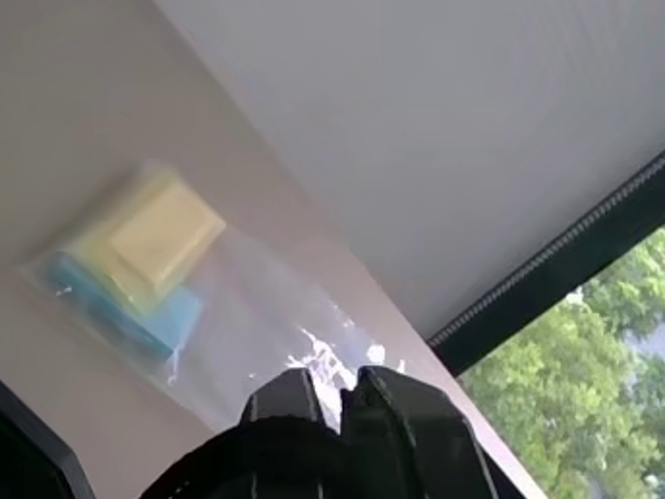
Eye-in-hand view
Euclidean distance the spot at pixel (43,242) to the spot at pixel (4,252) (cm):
2.6
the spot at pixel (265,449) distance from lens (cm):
7.3
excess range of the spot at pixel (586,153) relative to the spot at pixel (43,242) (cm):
45.5
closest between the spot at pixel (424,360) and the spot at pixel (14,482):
spot at pixel (14,482)
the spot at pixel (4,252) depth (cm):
36.5
